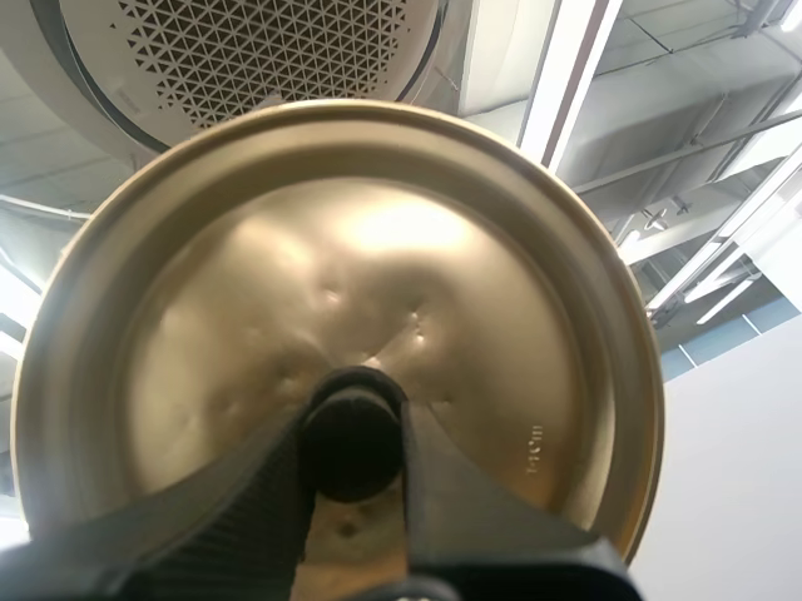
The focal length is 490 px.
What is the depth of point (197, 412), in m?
0.14
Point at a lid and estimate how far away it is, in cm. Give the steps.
Position in the image: (313, 238)
Endpoints: (41, 312), (652, 334)
Size in pixels = √((652 - 41)² + (334 - 312)²) = 611 px
Actual size ≈ 16.7 cm
Depth = focal length · actual size / size in pixels = 490 · 16.7 / 611 = 13.4 cm
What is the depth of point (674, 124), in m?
2.58
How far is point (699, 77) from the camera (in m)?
2.60
